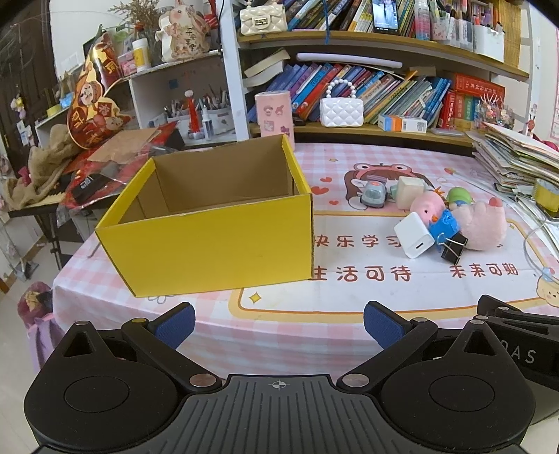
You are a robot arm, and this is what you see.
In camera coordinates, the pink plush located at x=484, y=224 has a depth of 0.29 metres.
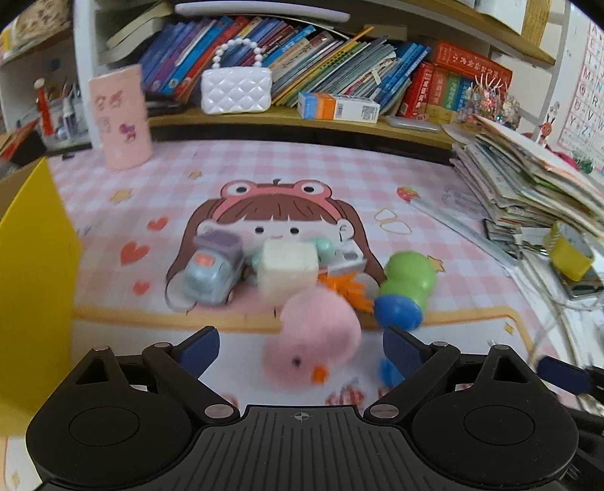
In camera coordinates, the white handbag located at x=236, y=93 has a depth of 0.42 metres.
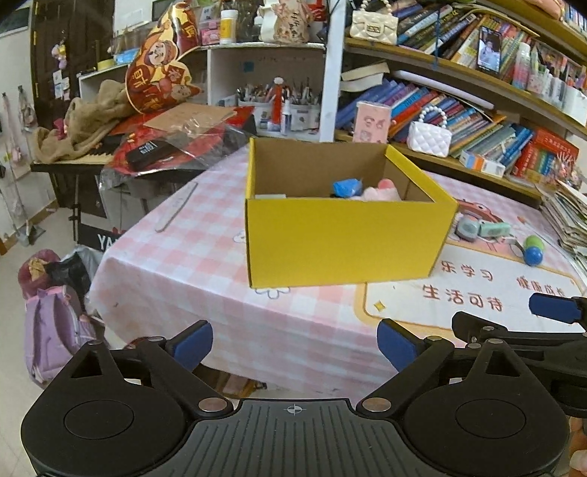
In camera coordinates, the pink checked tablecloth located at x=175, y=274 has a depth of 0.33 metres.
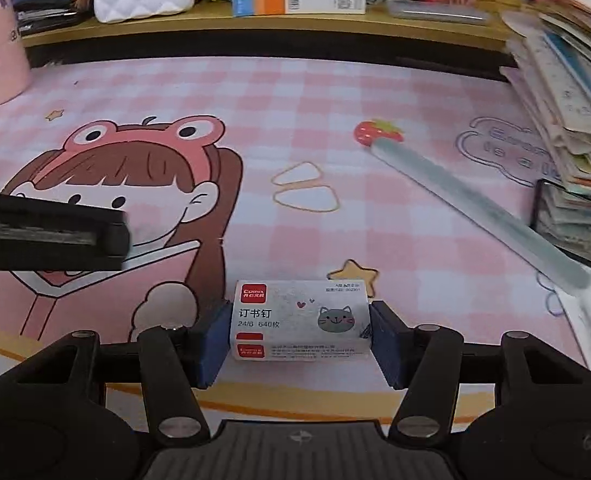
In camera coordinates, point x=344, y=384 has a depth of 0.17 metres.
